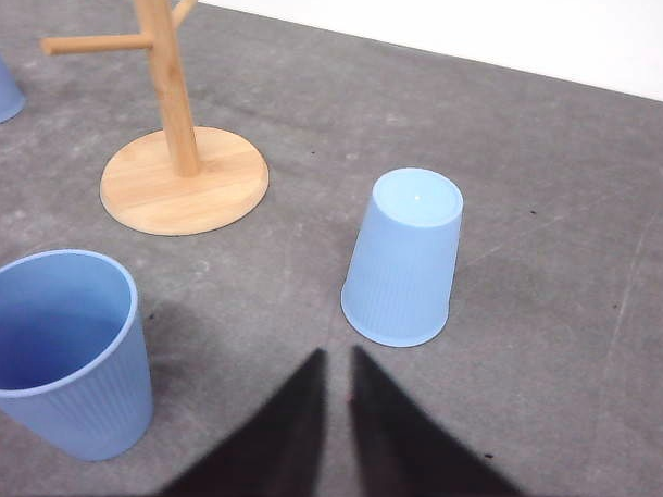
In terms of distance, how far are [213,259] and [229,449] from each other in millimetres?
331

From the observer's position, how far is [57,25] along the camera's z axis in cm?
68.3

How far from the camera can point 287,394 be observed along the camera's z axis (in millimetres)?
99

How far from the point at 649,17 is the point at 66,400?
692 millimetres

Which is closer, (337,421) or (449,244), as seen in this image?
(337,421)

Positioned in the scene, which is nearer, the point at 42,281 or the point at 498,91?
the point at 42,281

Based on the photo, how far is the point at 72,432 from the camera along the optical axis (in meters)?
0.25

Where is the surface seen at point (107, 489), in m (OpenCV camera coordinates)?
(-0.127, 0.136, 0.281)

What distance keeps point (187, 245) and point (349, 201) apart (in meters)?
0.15

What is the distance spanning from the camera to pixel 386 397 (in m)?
0.10

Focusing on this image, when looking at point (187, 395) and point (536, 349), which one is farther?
point (536, 349)

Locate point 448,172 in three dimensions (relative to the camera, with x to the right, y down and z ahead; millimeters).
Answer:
(119, -78, 499)

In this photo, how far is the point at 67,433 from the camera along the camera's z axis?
0.24 metres

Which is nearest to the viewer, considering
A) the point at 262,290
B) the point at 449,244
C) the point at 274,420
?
the point at 274,420

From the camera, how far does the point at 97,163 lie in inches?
18.88

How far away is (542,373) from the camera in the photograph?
34.4 cm

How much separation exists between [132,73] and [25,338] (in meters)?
0.43

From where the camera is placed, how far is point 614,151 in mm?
538

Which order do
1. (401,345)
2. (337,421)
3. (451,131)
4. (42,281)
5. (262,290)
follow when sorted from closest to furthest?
(337,421) → (42,281) → (401,345) → (262,290) → (451,131)

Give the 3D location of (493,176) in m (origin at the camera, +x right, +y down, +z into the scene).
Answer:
(0.165, -0.073, 0.497)

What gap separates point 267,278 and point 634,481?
0.28 m

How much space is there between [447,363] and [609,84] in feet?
1.63

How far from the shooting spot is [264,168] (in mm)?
477
